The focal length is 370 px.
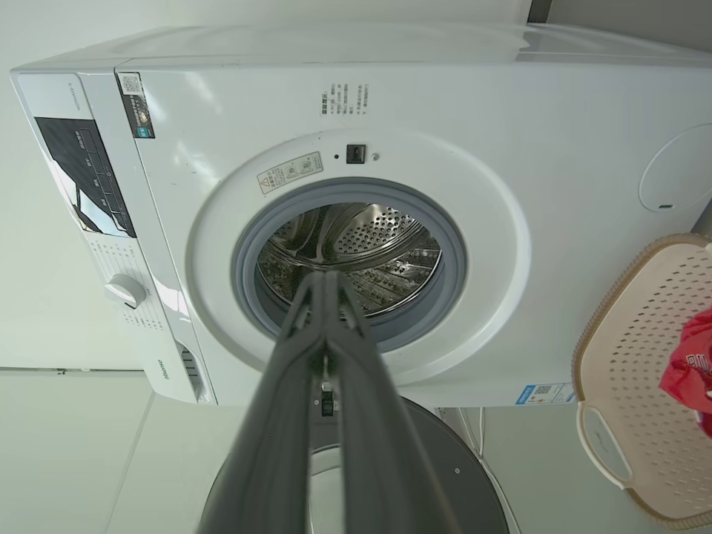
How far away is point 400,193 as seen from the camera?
457 mm

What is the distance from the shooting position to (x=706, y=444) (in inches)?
19.30

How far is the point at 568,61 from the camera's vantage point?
0.370 metres

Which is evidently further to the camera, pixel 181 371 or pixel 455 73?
pixel 181 371

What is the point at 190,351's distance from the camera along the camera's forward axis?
587mm

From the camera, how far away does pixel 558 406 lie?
861 mm

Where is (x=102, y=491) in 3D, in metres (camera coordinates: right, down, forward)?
(-0.857, 0.764, 1.142)

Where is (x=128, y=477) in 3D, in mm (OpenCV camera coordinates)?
(-788, 733, 1185)

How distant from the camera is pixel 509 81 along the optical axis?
1.217 ft

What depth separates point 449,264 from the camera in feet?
1.747

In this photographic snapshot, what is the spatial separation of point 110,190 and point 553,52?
51.6 centimetres

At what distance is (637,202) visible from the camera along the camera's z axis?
476 millimetres

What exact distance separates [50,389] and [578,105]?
74.90 inches

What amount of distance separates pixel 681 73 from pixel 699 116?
0.061 m

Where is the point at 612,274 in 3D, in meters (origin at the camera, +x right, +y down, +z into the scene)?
(0.361, 0.010, 0.548)

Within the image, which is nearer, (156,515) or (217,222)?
(217,222)

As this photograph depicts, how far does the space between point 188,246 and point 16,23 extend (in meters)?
0.699

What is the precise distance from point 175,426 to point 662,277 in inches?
58.10

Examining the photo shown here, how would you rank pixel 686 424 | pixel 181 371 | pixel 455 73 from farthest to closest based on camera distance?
pixel 181 371 → pixel 686 424 → pixel 455 73

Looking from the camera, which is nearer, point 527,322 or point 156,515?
point 527,322

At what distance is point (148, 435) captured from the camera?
129.7 centimetres

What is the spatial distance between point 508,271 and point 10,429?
1.845 meters

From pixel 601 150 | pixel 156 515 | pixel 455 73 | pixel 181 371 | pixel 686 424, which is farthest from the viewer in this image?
pixel 156 515
